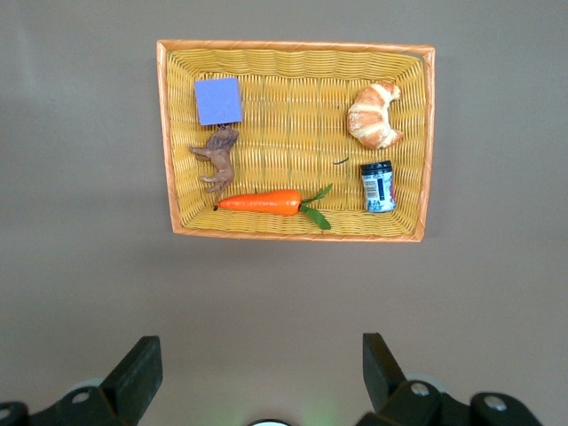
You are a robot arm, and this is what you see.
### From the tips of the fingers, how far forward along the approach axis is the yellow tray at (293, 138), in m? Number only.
0.415

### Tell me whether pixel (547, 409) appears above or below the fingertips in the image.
Below.

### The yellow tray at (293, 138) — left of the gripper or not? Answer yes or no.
No.

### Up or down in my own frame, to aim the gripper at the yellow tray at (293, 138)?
up

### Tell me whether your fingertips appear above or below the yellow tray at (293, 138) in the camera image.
Below.

